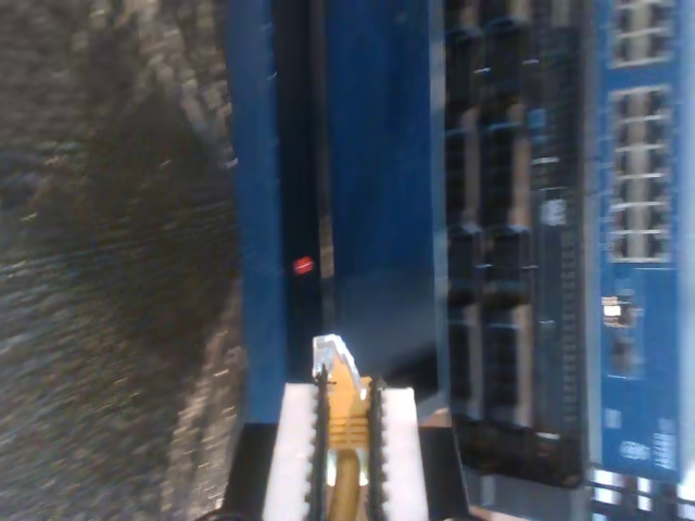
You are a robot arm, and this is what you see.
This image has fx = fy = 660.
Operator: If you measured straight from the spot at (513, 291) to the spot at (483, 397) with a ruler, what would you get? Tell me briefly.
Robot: I'd say 68 mm.
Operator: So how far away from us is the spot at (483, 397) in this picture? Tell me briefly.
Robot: That's 393 mm.
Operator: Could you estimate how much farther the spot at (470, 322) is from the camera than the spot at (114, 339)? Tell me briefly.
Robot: Around 61 mm deeper.
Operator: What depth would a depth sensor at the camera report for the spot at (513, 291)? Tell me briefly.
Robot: Roughly 375 mm from the viewpoint.
